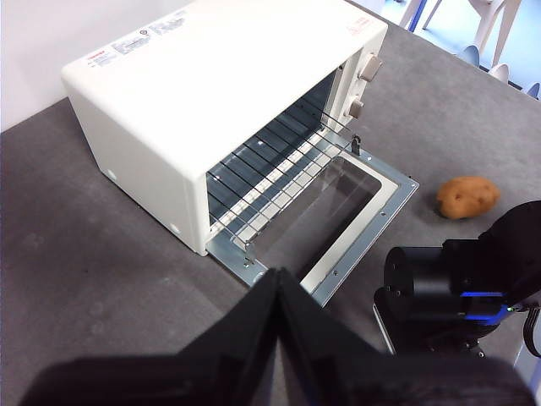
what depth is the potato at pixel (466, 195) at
Around 567 millimetres.

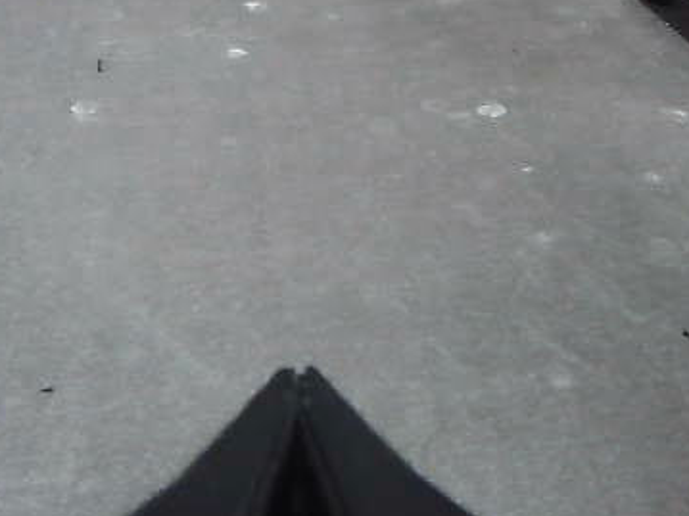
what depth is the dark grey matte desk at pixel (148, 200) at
Around 364 millimetres.

